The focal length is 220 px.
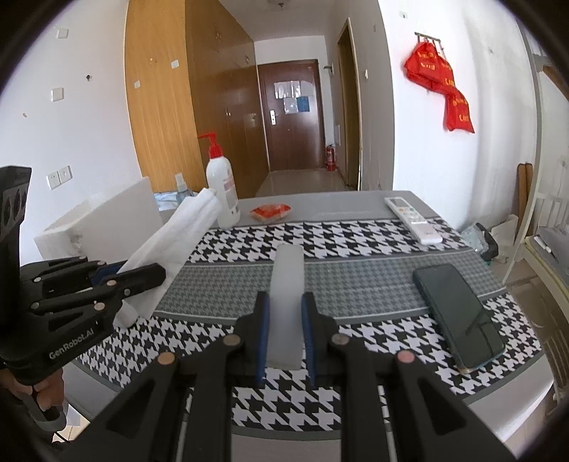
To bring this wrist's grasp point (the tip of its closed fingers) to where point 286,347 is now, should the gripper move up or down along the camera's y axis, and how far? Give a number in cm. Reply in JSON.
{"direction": "down", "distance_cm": 1.9}

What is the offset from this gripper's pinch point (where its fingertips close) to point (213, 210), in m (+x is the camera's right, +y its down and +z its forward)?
(-0.064, -0.064, 0.054)

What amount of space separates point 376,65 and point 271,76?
2600 millimetres

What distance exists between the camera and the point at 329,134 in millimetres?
3392

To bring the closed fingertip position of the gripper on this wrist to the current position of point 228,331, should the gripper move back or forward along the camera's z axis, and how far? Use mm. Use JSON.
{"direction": "forward", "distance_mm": 97}

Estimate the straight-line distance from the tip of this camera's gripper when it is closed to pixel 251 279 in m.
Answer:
0.178

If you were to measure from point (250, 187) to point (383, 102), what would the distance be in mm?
1832

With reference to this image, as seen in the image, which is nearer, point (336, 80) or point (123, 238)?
point (123, 238)

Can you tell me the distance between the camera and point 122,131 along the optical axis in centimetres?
111.1

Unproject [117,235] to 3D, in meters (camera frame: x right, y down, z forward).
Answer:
(-0.213, -0.008, 0.216)

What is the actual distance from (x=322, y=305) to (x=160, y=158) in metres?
1.616

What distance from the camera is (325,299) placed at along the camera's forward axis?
253mm

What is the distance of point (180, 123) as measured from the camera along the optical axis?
1.201 m

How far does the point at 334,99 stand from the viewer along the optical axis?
108.78 inches

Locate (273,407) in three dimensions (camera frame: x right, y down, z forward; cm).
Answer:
(-1.0, 14.3, 14.8)

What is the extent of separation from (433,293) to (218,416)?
0.263m

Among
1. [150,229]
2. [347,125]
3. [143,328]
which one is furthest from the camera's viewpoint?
[347,125]

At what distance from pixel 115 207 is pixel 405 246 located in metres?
0.432

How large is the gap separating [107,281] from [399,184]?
4.766ft

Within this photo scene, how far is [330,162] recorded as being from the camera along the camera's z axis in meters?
3.445

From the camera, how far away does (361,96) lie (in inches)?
60.14

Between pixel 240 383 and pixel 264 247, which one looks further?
pixel 264 247

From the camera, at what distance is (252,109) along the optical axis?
2668mm

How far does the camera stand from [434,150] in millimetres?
1059

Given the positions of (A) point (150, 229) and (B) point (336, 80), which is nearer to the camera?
(A) point (150, 229)

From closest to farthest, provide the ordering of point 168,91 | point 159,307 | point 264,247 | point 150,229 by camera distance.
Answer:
1. point 159,307
2. point 150,229
3. point 264,247
4. point 168,91

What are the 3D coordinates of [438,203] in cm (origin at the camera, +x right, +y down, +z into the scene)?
(108.2, -26.9, 124.7)
